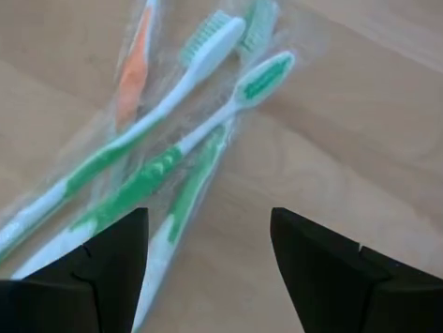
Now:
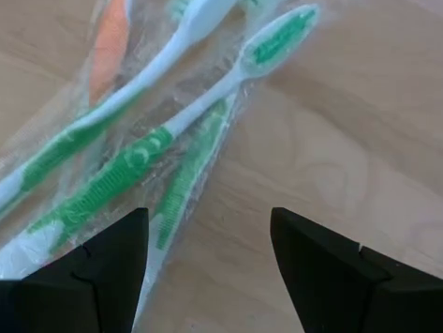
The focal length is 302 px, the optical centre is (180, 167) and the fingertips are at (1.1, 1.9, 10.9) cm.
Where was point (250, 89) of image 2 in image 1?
[243, 117]
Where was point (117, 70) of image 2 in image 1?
[138, 102]
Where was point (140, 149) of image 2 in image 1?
[158, 164]
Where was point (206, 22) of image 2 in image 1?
[209, 65]
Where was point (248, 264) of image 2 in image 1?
[247, 256]
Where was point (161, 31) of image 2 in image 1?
[174, 72]
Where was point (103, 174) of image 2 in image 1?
[129, 185]
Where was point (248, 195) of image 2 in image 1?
[243, 199]
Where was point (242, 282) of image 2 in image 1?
[241, 270]
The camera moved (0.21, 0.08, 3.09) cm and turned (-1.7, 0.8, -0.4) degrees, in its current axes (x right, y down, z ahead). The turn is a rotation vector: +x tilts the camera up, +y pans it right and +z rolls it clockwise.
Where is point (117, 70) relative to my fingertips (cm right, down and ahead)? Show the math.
Match in image 1: (138, 102)
Lens distortion: small
Corrected for the turn = (138, 102) rotated by (1.7, -0.8, 0.4) degrees = (134, 92)
Disparity in y = 92 − 70 = 22 px
Pixels from centre = 92 − 167 = -75 px
Depth = (focal length × move down − pixels from centre × move ahead) ÷ disparity = (302 × 0.08 − (-75) × 3.09) ÷ 22 = (24.16 − (-231.75)) ÷ 22 = 255.91 ÷ 22 = 11.6 cm
Right of the camera = (x − centre x) × depth ÷ focal length = (117 − 180) × 11.6 ÷ 302 = -2.4 cm
Down from the camera = (y − centre y) × depth ÷ focal length = (70 − 167) × 11.6 ÷ 302 = -3.7 cm
Offset = (right, down, depth) − fingertips = (-2.4, -3.7, 11.6) − (1.1, 1.9, 10.9) = (-3.5, -5.6, 0.7) cm
Would closing now pinch that exact spot? no
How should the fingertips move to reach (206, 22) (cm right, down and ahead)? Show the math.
Match in image 1: (209, 65)
Lens distortion: small
Corrected for the turn = (209, 65) rotated by (1.7, -0.8, 0.4) degrees = (206, 55)
Disparity in y = 55 − 22 = 33 px
Pixels from centre = 55 − 167 = -112 px
Depth = (focal length × move down − pixels from centre × move ahead) ÷ disparity = (302 × 0.08 − (-112) × 3.09) ÷ 33 = (24.16 − (-346.08)) ÷ 33 = 370.24 ÷ 33 = 11.2 cm
Right of the camera = (x − centre x) × depth ÷ focal length = (206 − 180) × 11.2 ÷ 302 = 1.0 cm
Down from the camera = (y − centre y) × depth ÷ focal length = (22 − 167) × 11.2 ÷ 302 = -5.4 cm
Offset = (right, down, depth) − fingertips = (1.0, -5.4, 11.2) − (1.1, 1.9, 10.9) = (-0.1, -7.3, 0.3) cm
Would closing now pinch that exact spot? no
